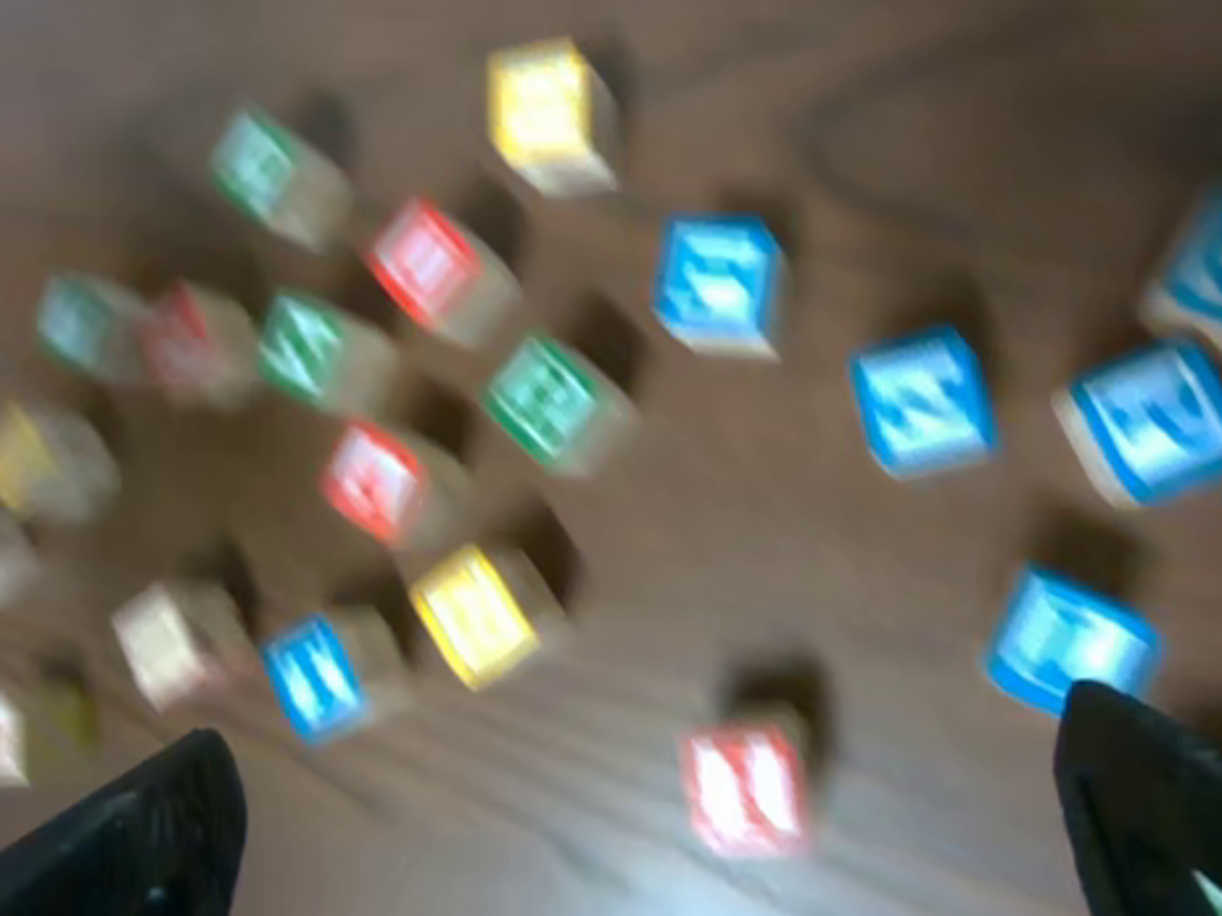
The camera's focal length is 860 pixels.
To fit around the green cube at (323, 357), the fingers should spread 3 centimetres.
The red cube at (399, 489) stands 3 centimetres high.
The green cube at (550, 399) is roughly 4 centimetres across.
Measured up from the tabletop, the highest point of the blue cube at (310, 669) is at 3 centimetres.
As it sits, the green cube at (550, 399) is 3 centimetres tall.
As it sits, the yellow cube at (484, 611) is 3 centimetres tall.
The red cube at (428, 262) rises 3 centimetres from the tabletop.
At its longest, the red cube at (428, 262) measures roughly 5 centimetres.
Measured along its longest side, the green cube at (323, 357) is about 5 centimetres.
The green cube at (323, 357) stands 3 centimetres high.
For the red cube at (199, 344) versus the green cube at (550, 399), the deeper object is the red cube.
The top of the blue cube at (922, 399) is 3 centimetres above the tabletop.
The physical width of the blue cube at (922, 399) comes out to 3 centimetres.
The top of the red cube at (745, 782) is 3 centimetres above the tabletop.
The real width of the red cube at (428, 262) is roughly 3 centimetres.
